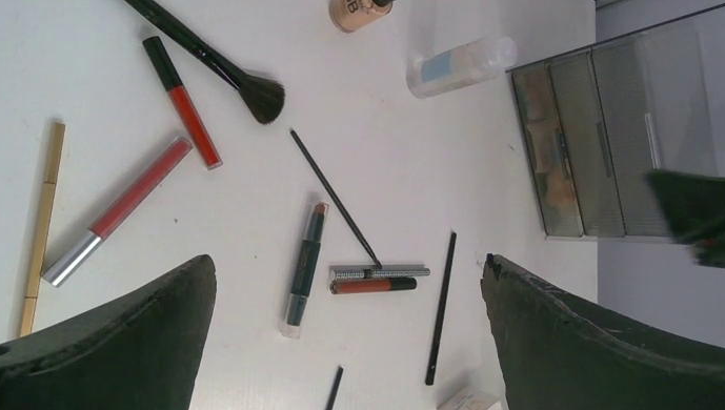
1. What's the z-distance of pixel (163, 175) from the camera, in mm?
328 mm
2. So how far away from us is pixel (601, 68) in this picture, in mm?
534 mm
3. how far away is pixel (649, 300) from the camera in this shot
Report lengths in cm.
77.2 cm
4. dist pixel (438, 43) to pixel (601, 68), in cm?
19.3 cm
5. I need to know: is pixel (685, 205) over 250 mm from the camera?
yes
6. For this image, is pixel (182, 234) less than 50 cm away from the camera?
yes
